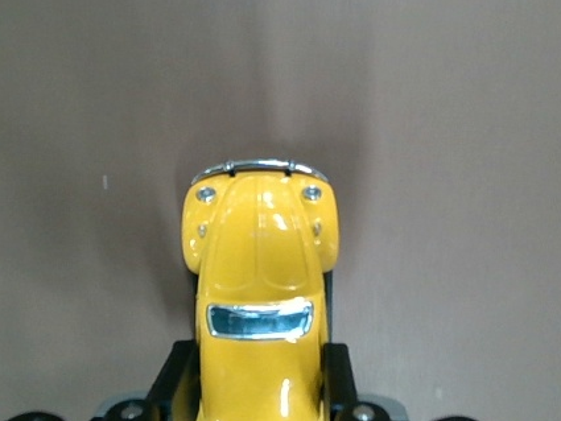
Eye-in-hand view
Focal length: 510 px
the car located at <258, 323> depth estimate (inches): 5.7
point <180, 75> depth (inches): 6.0
point <375, 12>–point <392, 46> distance (inches): 0.5
range to point <91, 226> (inches): 6.5
